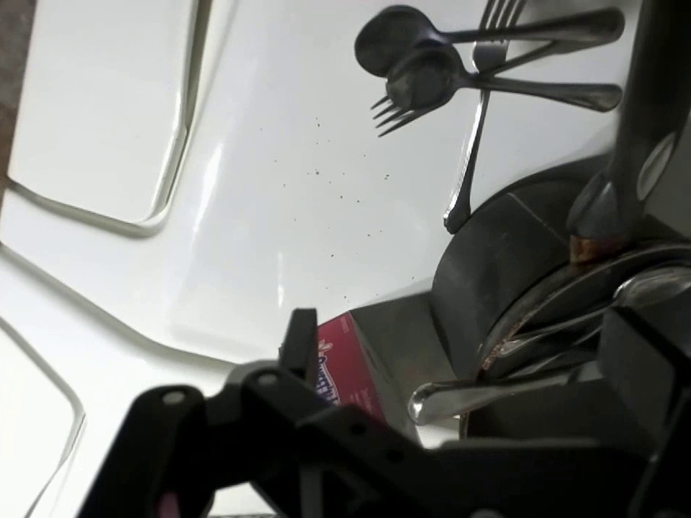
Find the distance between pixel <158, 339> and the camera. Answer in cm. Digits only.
42.9
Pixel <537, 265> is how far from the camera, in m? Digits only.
0.311
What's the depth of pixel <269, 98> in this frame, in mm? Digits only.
347
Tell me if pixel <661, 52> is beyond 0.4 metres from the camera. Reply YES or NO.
NO
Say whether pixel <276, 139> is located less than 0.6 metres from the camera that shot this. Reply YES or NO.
YES
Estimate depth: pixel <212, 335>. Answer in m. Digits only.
0.432
